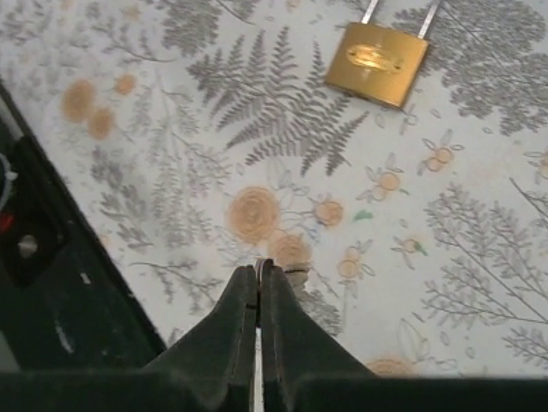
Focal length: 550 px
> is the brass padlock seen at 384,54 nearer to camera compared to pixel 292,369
nope
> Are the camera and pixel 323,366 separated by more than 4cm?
yep
